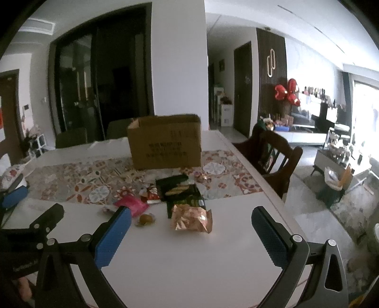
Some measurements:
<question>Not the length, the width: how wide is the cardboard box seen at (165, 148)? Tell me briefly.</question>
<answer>The cardboard box seen at (165, 148): about 22.9 cm.</answer>
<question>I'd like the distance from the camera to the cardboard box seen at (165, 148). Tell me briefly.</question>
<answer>Close to 44.9 cm.</answer>
